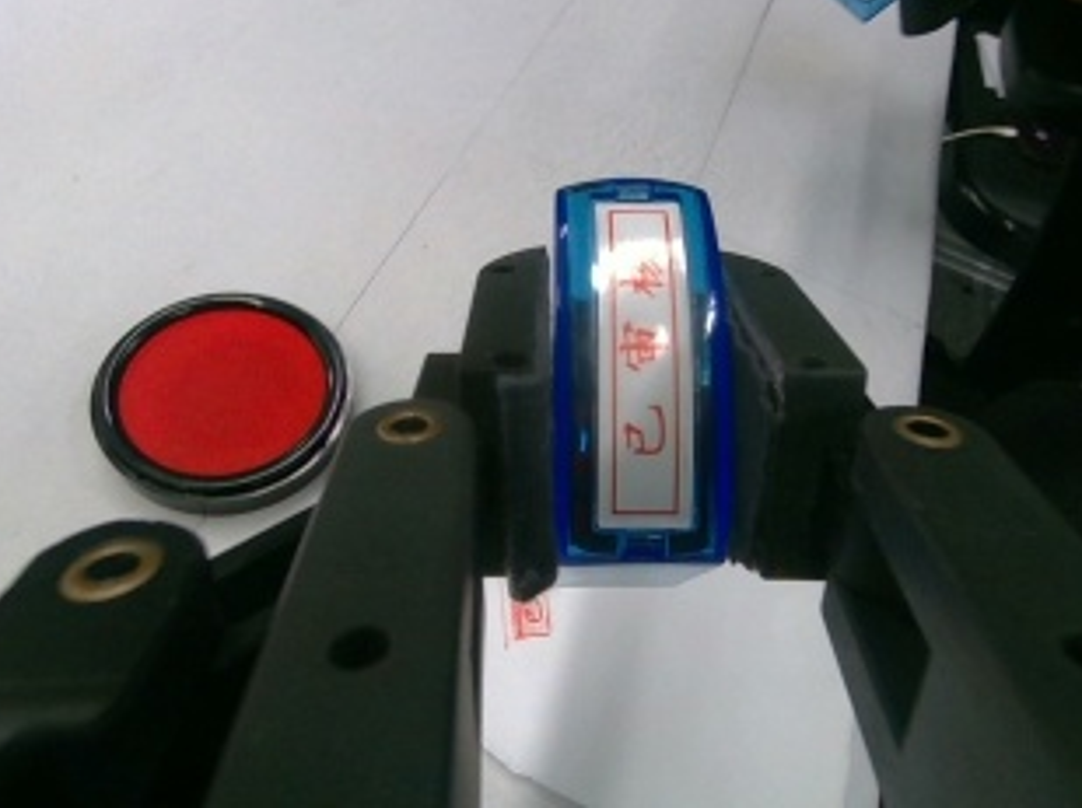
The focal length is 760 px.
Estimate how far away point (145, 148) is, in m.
0.27
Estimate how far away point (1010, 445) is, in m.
0.29
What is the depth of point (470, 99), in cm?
32.2
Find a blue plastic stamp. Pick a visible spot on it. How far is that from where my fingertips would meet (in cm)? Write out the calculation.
Where the fingertips would meet: at (607, 355), depth ≈ 10.8 cm
Blue plastic stamp: at (642, 417), depth ≈ 9.7 cm
Forward = object depth − fingertip depth = 9.7 − 10.8 = -1.1 cm
Right of the fingertips ≈ 0.4 cm
Down from the fingertips ≈ 0.8 cm
Distance = √(forward² + right² + down²) = √((-1.1)² + 0.4² + 0.8²) = 1.4 cm
